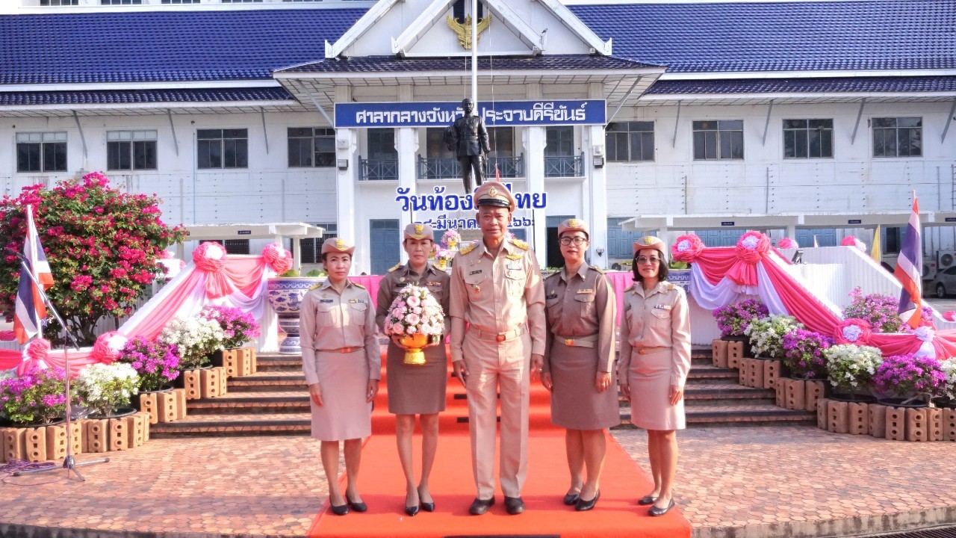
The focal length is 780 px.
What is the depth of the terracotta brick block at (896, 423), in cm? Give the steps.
Endpoints: (895, 407), (895, 440)
True span ≈ 31.1 cm
Span in the image = 440 − 407 = 33 px
Depth = focal length × true span ÷ span in the image = 780 × 31.1 ÷ 33 = 735.1 cm
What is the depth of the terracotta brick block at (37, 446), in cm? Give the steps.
Endpoints: (35, 426), (36, 462)
True span ≈ 31.5 cm
Span in the image = √((36 − 35)² + (462 − 426)²) = 36 px
Depth = focal length × true span ÷ span in the image = 780 × 31.5 ÷ 36 = 682.5 cm
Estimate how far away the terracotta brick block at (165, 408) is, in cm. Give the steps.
Endpoints: (166, 391), (167, 422)
True span ≈ 31.9 cm
Span in the image = √((167 − 166)² + (422 − 391)²) = 31 px
Depth = focal length × true span ÷ span in the image = 780 × 31.9 ÷ 31 = 802.6 cm
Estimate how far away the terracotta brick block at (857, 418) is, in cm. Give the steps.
Endpoints: (859, 402), (859, 434)
True span ≈ 31.5 cm
Span in the image = 434 − 402 = 32 px
Depth = focal length × true span ÷ span in the image = 780 × 31.5 ÷ 32 = 767.8 cm
